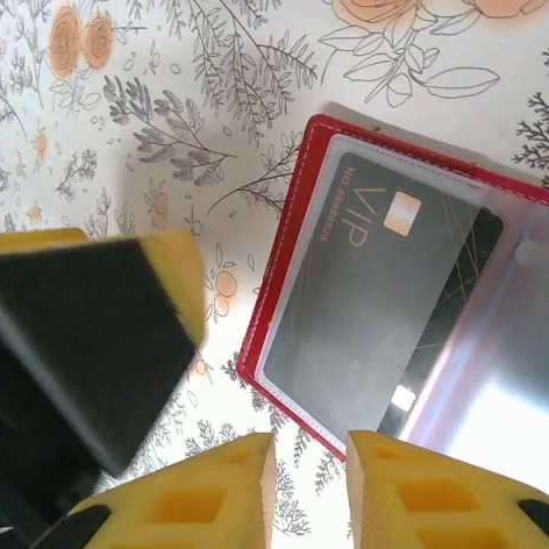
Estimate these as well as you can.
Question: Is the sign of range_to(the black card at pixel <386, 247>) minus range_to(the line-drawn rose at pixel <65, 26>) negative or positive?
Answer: negative

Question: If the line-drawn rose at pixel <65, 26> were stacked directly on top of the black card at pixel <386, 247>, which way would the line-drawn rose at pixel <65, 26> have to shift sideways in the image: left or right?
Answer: right

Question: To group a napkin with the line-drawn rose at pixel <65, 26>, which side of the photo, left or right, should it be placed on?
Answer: left

